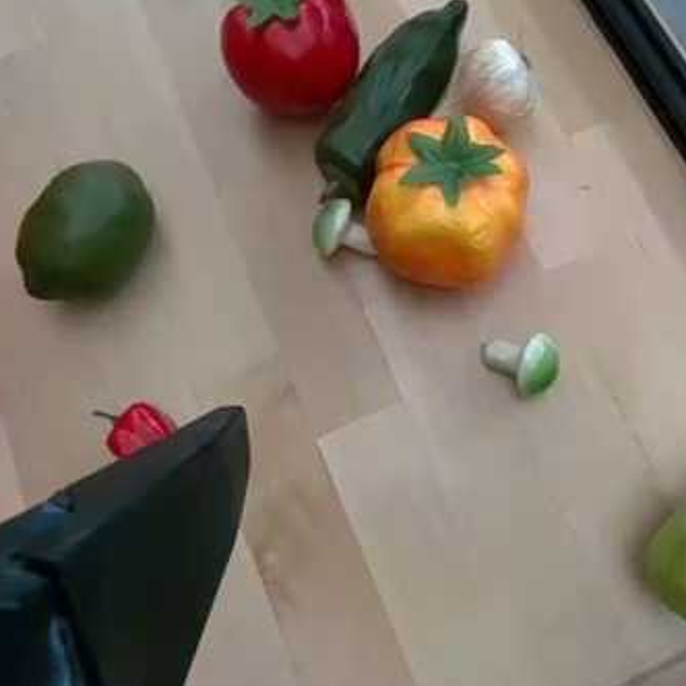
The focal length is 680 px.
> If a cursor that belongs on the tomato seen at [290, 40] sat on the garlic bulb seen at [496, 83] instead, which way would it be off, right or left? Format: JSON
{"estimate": "right"}
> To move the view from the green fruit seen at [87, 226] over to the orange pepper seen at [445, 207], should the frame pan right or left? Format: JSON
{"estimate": "right"}
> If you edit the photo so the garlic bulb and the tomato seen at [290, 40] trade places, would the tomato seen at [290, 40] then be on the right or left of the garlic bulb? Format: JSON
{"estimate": "right"}
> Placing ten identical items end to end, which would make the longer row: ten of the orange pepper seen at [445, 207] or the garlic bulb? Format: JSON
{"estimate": "the orange pepper"}
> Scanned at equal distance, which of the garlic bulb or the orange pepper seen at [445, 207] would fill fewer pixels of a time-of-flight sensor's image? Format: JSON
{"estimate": "the garlic bulb"}
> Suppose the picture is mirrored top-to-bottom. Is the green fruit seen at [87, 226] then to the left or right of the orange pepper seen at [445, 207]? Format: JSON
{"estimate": "left"}
